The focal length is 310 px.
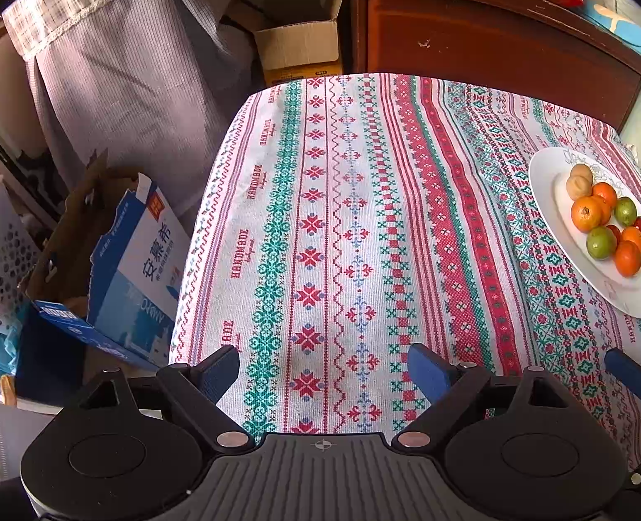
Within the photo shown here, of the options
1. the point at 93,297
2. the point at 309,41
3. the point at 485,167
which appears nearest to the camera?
the point at 485,167

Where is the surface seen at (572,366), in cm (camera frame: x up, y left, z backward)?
(-7.1, -17.6, -15.3)

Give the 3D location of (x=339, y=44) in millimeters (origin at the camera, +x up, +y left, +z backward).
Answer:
(326, -27, -383)

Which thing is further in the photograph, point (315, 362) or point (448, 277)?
point (448, 277)

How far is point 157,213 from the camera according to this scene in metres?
0.422

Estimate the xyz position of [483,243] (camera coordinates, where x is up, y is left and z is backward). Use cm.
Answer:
(1.4, -12.2, -21.0)

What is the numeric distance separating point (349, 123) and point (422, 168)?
0.096m

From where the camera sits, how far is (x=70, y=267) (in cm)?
32.3

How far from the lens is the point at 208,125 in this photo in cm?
41.6

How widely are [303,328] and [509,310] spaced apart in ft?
0.456

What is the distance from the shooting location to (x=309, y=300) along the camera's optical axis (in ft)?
0.638

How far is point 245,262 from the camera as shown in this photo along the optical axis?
0.211 m

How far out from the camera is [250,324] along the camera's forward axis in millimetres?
186

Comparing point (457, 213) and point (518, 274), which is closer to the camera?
point (518, 274)

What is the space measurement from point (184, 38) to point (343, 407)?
0.446m

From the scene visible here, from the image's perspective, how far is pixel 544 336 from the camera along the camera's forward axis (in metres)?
0.168

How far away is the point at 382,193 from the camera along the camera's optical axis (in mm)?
239

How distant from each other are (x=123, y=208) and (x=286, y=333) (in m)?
0.299

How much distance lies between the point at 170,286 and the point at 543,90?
24.97 inches

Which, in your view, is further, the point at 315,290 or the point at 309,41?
the point at 309,41

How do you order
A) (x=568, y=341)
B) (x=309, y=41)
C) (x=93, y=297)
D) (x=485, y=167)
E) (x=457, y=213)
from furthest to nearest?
(x=309, y=41) > (x=93, y=297) > (x=485, y=167) > (x=457, y=213) > (x=568, y=341)

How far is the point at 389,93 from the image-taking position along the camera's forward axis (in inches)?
12.16

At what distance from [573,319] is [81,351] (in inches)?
31.12
